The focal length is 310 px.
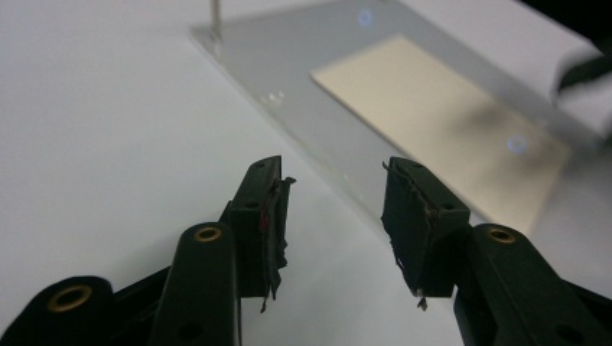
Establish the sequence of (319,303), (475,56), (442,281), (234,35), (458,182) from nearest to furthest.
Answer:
(442,281), (319,303), (458,182), (234,35), (475,56)

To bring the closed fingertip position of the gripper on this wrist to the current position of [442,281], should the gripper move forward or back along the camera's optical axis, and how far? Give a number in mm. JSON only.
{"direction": "back", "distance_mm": 33}

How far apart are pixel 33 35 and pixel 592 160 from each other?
0.44 meters

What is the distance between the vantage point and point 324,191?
0.606 feet

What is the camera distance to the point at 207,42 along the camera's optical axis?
249 mm

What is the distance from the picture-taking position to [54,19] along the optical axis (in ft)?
0.75

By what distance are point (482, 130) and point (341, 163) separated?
0.14 meters

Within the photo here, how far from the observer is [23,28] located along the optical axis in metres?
0.22

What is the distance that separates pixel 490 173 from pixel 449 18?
250 mm

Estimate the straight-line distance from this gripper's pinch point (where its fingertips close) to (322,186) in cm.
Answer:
7.5

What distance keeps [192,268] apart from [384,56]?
0.28 m

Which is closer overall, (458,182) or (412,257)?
(412,257)

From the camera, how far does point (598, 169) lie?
0.25 m

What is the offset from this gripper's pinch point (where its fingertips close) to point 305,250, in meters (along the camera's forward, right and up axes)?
(0.049, -0.010, -0.037)

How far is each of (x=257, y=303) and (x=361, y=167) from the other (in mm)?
104

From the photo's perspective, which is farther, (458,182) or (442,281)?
(458,182)

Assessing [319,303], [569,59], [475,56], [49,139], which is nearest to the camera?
[319,303]

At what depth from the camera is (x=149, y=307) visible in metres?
0.07

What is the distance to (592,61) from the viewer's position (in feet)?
0.59

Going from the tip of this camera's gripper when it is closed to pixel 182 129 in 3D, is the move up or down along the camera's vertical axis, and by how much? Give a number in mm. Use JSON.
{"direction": "up", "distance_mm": 29}

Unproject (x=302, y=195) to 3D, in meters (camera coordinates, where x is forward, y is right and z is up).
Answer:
(0.180, -0.002, -0.013)

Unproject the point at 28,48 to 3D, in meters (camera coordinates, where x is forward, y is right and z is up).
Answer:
(0.205, -0.183, 0.083)

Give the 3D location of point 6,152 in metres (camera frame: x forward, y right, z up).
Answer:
(0.159, -0.153, 0.011)

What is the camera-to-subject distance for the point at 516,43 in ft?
1.23

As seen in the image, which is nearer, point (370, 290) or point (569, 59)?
point (370, 290)

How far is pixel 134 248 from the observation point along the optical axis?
5.64 inches
